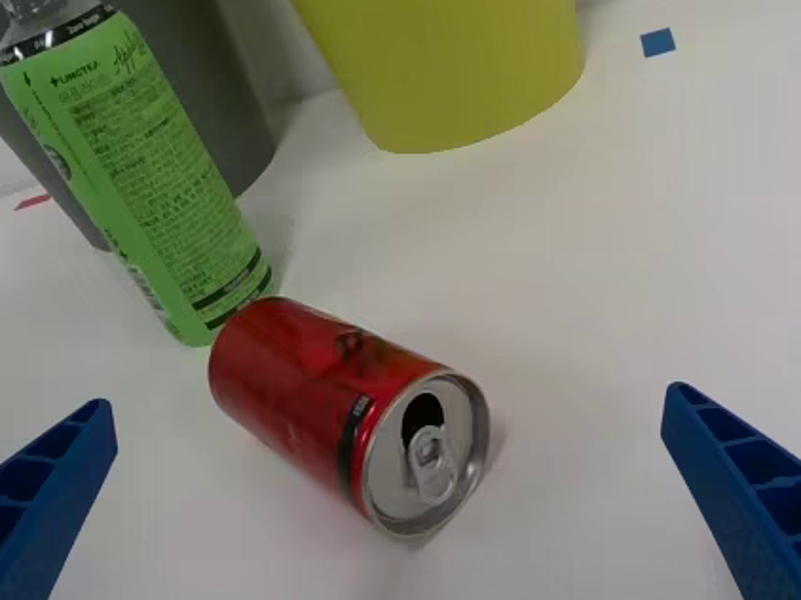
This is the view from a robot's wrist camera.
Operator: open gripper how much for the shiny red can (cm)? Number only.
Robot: 5
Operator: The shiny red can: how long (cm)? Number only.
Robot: 11
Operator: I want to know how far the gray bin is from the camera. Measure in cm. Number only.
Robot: 48
